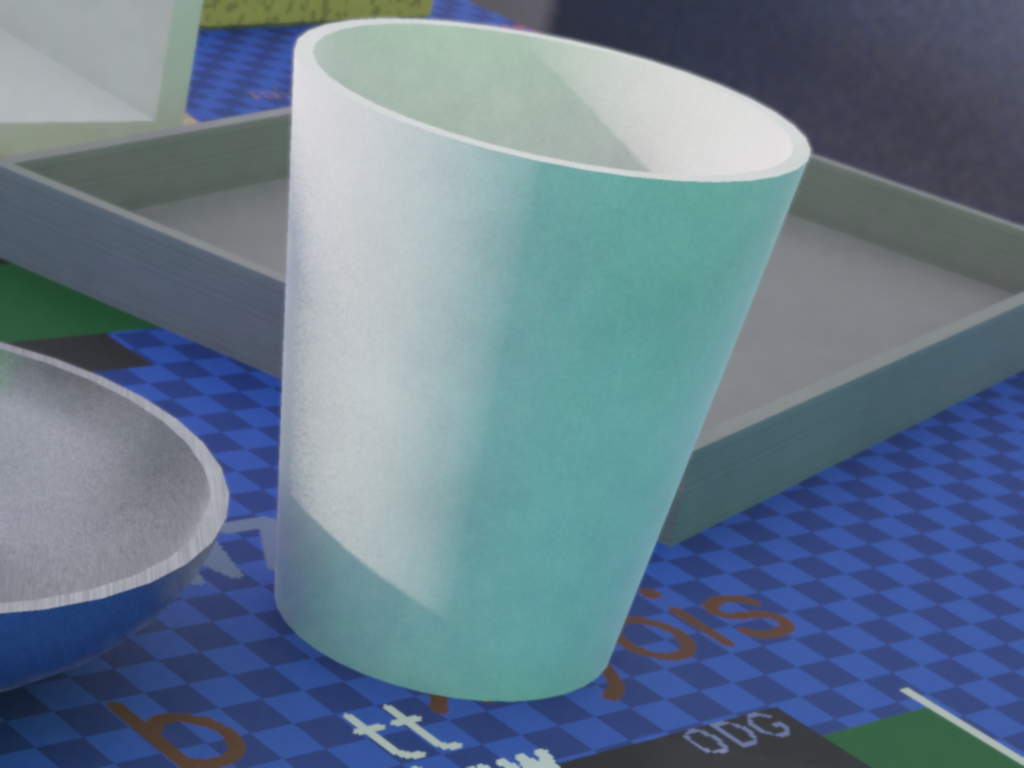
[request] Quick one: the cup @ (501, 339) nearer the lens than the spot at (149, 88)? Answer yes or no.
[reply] yes
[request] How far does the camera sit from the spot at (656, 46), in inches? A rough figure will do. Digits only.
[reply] 43
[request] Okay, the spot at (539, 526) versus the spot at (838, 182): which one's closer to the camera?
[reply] spot at (539, 526)
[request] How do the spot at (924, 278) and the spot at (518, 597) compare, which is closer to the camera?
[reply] spot at (518, 597)
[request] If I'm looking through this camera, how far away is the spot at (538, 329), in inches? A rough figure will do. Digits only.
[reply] 17
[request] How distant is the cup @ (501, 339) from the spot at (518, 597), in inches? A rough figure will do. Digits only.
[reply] 2
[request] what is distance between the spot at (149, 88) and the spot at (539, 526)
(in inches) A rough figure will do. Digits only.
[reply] 12
